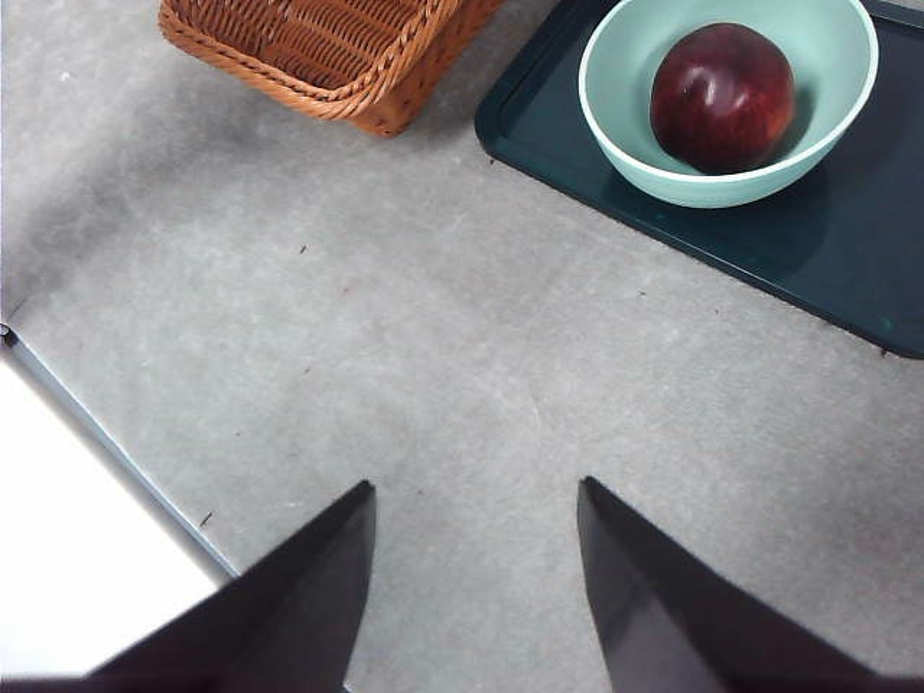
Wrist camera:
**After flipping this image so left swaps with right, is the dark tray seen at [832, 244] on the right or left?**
left

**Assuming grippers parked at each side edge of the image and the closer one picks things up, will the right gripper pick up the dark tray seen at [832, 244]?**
yes

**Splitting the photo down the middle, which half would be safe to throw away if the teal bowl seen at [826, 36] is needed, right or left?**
left

